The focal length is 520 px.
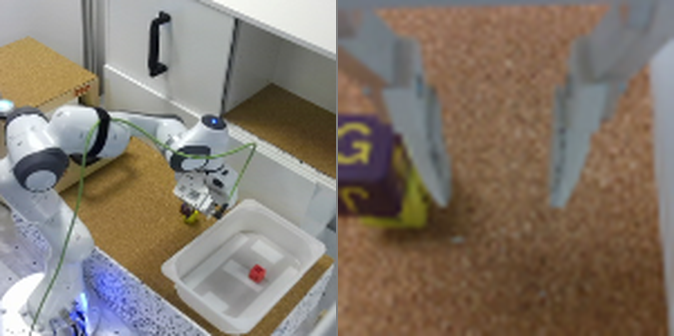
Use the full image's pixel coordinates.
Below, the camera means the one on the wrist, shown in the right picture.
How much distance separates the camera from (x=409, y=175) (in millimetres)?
257

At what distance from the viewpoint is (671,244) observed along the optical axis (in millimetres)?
188

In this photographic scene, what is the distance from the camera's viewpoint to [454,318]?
0.258 meters

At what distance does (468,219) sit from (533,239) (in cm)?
3.7

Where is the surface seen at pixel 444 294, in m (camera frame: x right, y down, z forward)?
(-0.031, 0.064, 0.265)

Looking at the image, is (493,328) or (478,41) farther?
(478,41)

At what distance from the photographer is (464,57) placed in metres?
0.355

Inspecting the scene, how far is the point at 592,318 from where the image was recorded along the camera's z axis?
25.7 cm

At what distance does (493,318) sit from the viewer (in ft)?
0.847

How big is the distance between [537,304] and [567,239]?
39 mm

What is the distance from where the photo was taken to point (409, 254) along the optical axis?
0.277 m

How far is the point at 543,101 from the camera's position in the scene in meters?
0.332

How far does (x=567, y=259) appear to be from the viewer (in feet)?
0.899

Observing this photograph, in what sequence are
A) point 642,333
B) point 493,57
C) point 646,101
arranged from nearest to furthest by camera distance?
point 642,333, point 646,101, point 493,57

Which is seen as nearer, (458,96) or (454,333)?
(454,333)

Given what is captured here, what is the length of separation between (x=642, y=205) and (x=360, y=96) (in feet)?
0.617

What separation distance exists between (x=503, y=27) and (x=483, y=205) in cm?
14.3

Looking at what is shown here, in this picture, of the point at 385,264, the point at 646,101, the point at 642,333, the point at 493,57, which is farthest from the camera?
the point at 493,57

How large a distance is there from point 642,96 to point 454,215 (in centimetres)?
14.3

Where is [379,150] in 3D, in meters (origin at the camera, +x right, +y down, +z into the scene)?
(-0.054, -0.007, 0.226)

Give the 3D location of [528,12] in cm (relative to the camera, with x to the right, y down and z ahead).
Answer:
(1.6, -11.2, 37.7)

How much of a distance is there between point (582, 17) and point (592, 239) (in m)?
0.174

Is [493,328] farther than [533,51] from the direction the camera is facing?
No
